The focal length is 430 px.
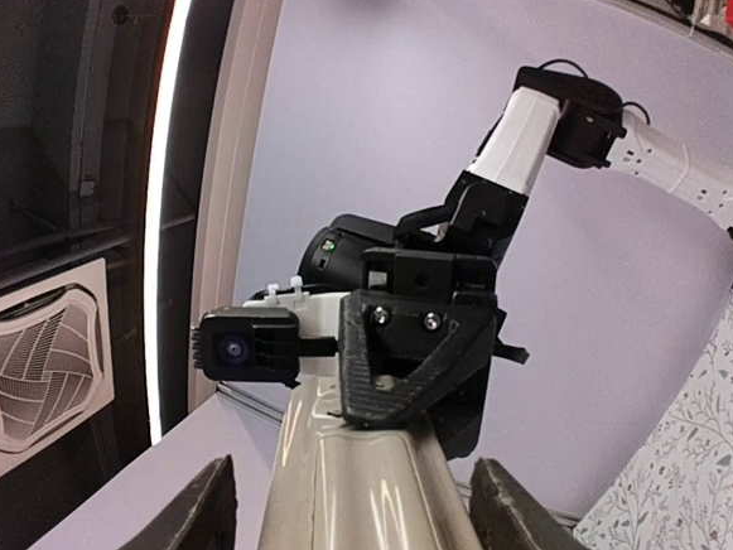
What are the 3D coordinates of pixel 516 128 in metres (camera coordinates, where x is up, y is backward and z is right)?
(0.140, -0.380, 0.145)

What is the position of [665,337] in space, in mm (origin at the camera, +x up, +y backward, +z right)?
(-119, -667, 558)

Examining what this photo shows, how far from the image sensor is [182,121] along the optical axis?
6.924 ft

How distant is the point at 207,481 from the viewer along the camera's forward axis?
0.079m

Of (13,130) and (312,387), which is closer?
(312,387)

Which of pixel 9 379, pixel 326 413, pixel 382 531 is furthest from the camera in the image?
pixel 9 379

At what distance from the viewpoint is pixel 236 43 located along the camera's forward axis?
2.042 m

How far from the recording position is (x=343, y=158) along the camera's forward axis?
0.769 m

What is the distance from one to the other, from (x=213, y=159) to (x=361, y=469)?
8.203 ft

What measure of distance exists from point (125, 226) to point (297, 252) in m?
1.791

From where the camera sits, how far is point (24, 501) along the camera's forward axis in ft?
5.304

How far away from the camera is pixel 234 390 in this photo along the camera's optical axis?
101.5cm

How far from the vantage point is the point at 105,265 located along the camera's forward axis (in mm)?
1843

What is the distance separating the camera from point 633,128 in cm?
39.1

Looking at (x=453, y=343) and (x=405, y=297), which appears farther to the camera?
(x=405, y=297)

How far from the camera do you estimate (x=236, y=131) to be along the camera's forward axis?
7.295ft

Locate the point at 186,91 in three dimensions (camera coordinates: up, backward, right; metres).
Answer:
(0.992, -2.046, -0.973)

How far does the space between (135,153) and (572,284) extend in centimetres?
220.4

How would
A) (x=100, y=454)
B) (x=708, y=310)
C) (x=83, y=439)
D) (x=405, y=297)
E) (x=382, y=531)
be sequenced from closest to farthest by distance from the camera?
(x=382, y=531) → (x=405, y=297) → (x=708, y=310) → (x=83, y=439) → (x=100, y=454)

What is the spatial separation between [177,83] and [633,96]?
2116 millimetres

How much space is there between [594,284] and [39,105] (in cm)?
227.9

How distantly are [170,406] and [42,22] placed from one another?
8.140 feet

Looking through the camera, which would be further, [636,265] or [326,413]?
[636,265]
